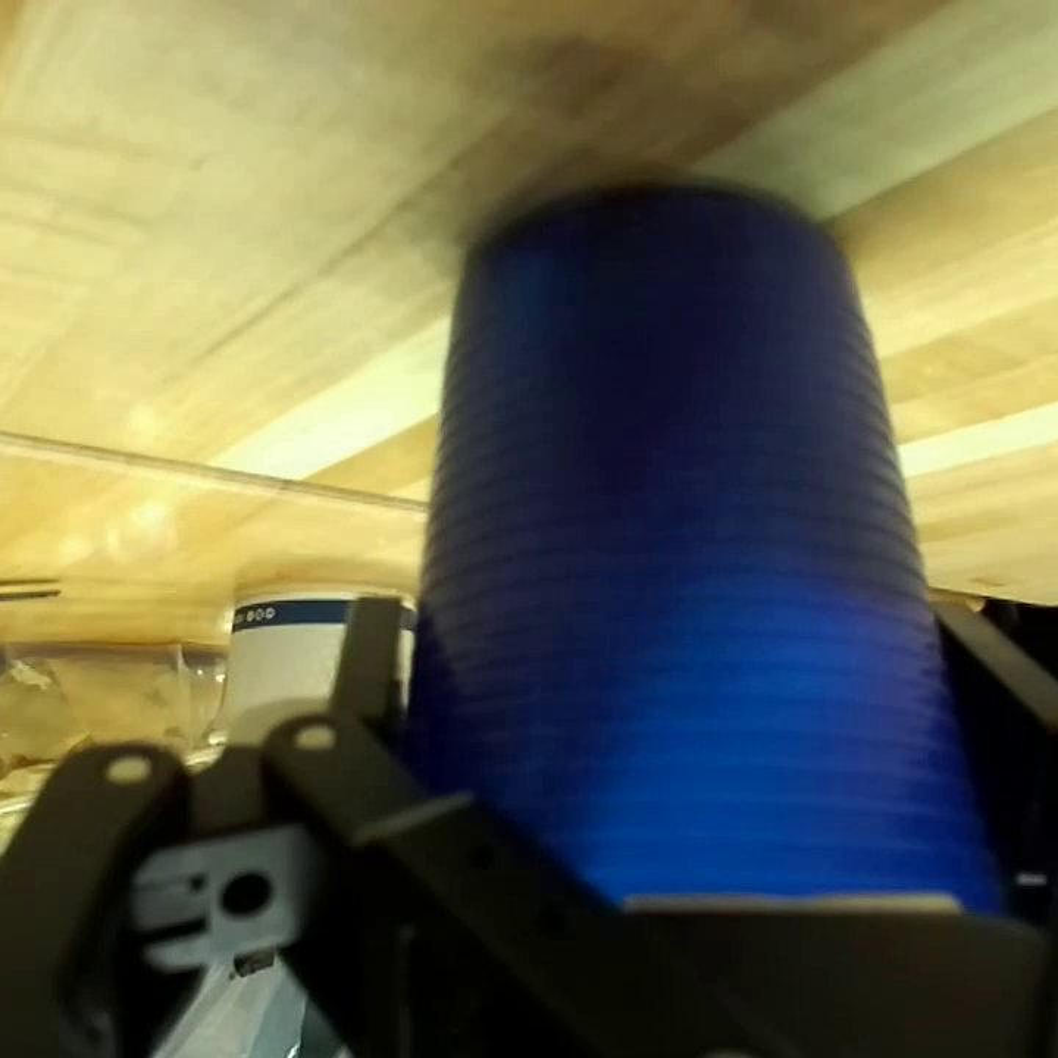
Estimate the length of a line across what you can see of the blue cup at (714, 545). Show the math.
True size ≈ 6.5 cm
Opposite edges: (427, 537), (918, 551)
Size in pixels = √((918 - 427)² + (551 - 537)²) = 491 px
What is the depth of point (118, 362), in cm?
20.9
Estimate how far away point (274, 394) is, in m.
0.23
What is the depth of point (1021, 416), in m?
0.24
